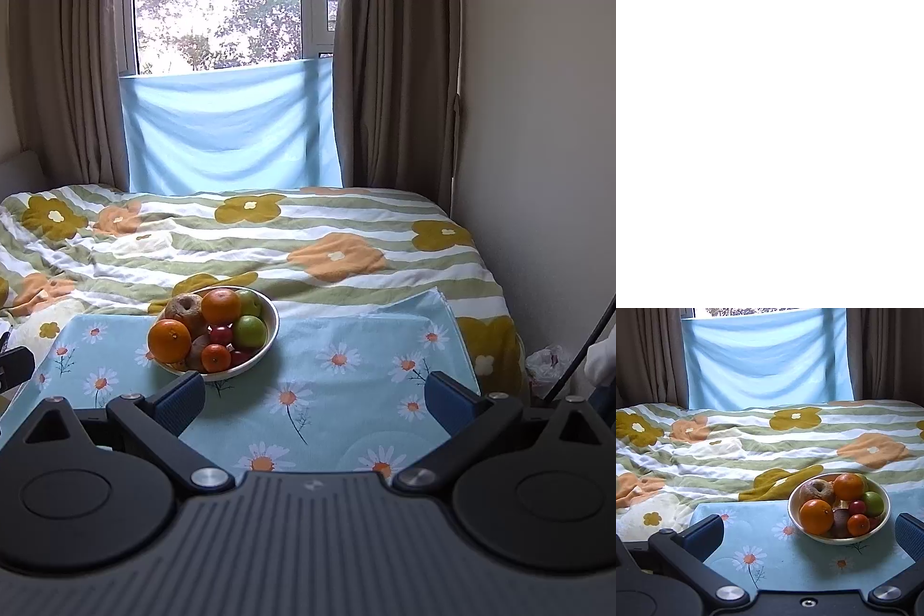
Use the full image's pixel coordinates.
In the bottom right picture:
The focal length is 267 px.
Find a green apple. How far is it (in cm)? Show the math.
Position in the image: (874, 503)
Edge pixels: (872, 491), (876, 516)
Size in pixels = sqrt((876 - 872)^2 + (516 - 491)^2) = 25 px
True size ≈ 4.8 cm
Distance = focal length * true size / size in pixels = 267 * 4.8 / 25 = 51.3 cm
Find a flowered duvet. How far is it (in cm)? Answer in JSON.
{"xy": [742, 451], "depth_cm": 113.4}
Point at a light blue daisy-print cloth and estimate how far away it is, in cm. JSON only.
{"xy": [777, 562], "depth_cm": 43.2}
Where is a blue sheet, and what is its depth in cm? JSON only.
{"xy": [767, 362], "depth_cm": 167.0}
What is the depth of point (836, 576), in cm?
40.0
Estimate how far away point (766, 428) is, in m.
1.29
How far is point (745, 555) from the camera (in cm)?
44.5
